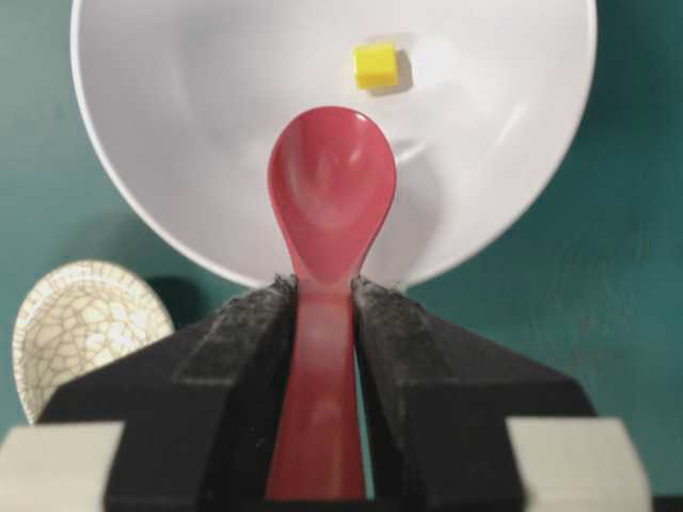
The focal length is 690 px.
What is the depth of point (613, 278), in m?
0.266
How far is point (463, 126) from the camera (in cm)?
23.6
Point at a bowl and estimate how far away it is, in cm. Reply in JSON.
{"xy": [172, 128], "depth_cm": 22.8}
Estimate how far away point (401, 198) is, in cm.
23.6
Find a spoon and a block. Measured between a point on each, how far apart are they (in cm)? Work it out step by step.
Spoon: at (331, 202), depth: about 19.8 cm
Block: at (375, 65), depth: about 23.7 cm
Difference across the image: about 5.2 cm
Depth difference = 23.7 - 19.8 = 3.9 cm
Total distance = sqrt(difference across the image^2 + depth difference^2) = sqrt(5.2^2 + 3.9^2) = 6.5 cm
